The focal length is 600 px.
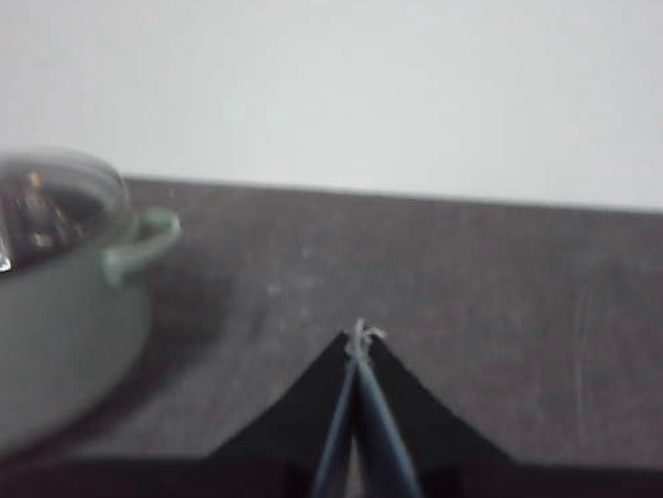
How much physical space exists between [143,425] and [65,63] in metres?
0.577

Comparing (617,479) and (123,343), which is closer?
(617,479)

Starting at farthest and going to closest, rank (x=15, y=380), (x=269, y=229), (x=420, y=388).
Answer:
(x=269, y=229) → (x=15, y=380) → (x=420, y=388)

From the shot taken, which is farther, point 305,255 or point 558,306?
point 305,255

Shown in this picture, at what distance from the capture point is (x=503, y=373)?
1.526 feet

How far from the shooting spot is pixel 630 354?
19.10 inches

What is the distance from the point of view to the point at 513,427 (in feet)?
1.358

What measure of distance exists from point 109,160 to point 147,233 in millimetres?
475

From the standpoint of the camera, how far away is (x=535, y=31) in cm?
69.0

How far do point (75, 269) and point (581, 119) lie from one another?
0.605 m

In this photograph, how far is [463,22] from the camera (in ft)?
2.301

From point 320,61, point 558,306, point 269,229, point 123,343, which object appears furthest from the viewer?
point 320,61

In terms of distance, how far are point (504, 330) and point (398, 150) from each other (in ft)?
1.121

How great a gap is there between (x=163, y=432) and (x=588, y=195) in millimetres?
593

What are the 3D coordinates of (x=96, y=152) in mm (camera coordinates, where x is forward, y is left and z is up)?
(855, 324, 133)

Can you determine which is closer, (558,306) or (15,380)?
(15,380)

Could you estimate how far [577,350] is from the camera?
0.491m

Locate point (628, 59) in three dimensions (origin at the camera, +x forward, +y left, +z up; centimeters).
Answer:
(68.5, -34.6, 22.0)

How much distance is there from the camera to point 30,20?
79.0 cm

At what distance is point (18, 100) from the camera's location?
0.841m

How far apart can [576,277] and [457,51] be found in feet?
1.009

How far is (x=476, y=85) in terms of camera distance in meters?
0.733

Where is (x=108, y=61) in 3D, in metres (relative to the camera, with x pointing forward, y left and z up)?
(0.798, 0.289, 0.244)
